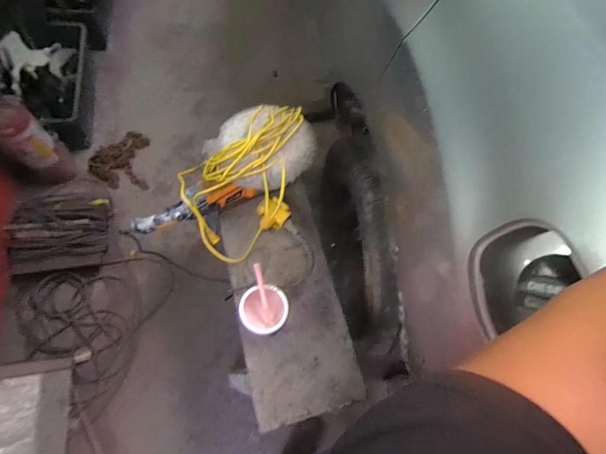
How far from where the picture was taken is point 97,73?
1.695 metres

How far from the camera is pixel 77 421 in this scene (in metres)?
1.154

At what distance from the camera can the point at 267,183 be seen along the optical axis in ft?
2.441

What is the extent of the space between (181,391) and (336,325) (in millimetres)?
871

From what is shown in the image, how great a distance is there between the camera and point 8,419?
1.006 m

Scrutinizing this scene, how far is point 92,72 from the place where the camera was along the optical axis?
5.490ft

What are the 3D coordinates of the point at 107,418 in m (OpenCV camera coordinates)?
(-0.719, 0.704, 1.218)

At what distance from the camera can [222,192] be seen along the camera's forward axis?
81.1 centimetres

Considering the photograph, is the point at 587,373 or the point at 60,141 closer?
the point at 587,373

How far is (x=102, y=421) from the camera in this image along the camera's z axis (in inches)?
47.79

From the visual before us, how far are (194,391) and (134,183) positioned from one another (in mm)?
935

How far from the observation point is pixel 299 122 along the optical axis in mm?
789

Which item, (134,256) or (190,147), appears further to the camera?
(190,147)

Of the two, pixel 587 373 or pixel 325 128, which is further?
pixel 325 128

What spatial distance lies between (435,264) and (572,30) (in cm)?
30.7

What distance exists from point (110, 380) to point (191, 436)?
360 mm

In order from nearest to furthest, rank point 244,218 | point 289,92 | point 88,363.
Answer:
point 244,218 < point 88,363 < point 289,92

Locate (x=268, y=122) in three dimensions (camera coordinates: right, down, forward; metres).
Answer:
(-0.081, -0.248, 0.789)

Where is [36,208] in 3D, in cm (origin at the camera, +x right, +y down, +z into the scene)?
(-96.6, -6.7, 120.4)

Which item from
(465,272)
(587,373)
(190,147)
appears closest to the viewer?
(587,373)

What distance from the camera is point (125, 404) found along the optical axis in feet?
4.080

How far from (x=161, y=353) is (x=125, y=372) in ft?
0.437

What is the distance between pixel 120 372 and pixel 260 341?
80.9 cm
